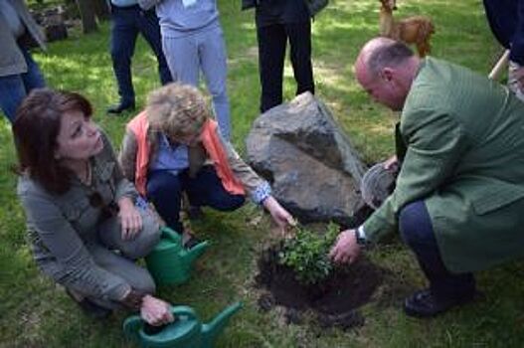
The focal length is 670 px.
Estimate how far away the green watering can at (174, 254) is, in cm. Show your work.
Opposite edges: (181, 235), (155, 282)
Real size ≈ 26.9 cm
Apparent size = sqrt((181 - 155)^2 + (282 - 235)^2) = 54 px
Depth = focal length * real size / apparent size = 670 * 26.9 / 54 = 333.8 cm
